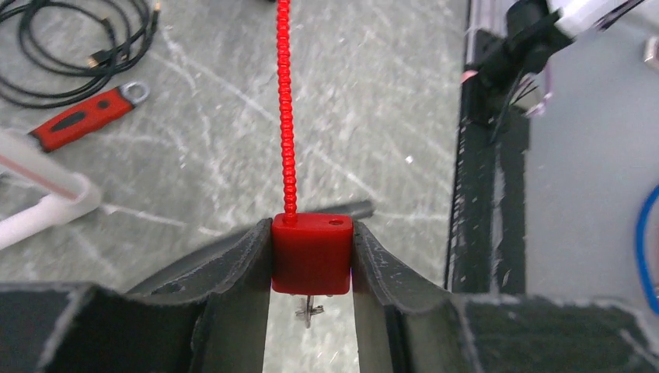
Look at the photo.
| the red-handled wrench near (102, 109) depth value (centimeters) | 39.4 |
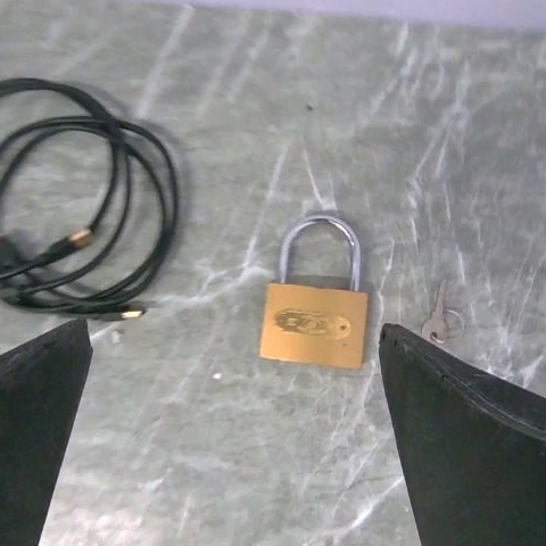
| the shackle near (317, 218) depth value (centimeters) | 34.1 |
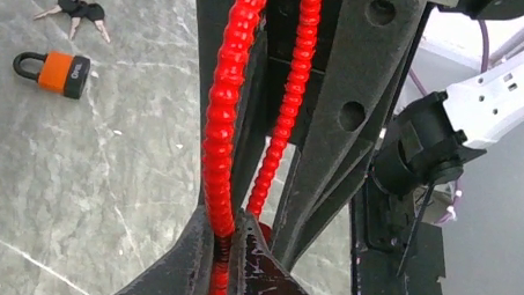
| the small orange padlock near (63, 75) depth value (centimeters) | 50.9 |
